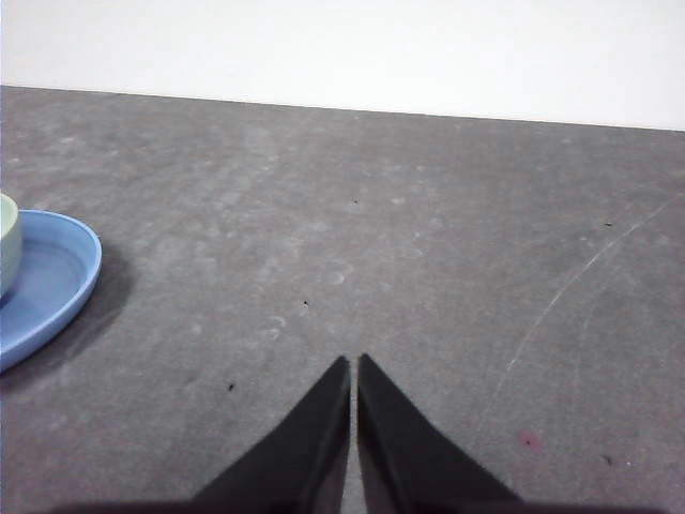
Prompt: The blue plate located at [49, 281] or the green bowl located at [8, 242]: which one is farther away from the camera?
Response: The blue plate is the farther one.

